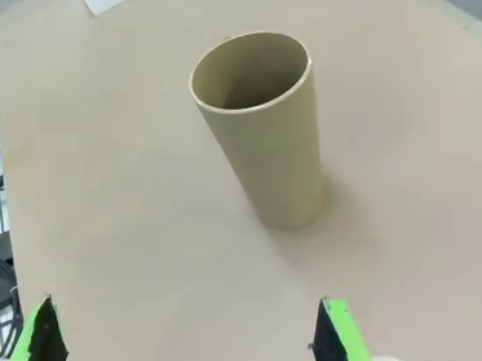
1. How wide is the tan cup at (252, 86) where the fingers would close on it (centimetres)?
7.4
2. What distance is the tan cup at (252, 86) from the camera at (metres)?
0.366
